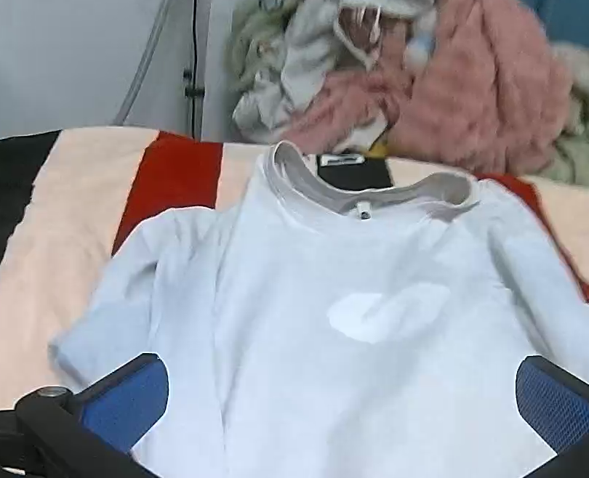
Range to pixel (62, 354)?
A. 0.658 m
B. 0.326 m
C. 0.935 m
D. 0.463 m
B

Find the depth of the striped blanket at (33, 219).
A. 0.910 m
B. 0.453 m
B

Between the white long-sleeved shirt at (361, 320) and the striped blanket at (33, 219), what's the distance?
A. 0.647 m
B. 0.065 m
C. 0.300 m
D. 0.140 m
C

does the white long-sleeved shirt at (361, 320) sit closer to the lens than pixel (539, 33) does
A. No
B. Yes
B

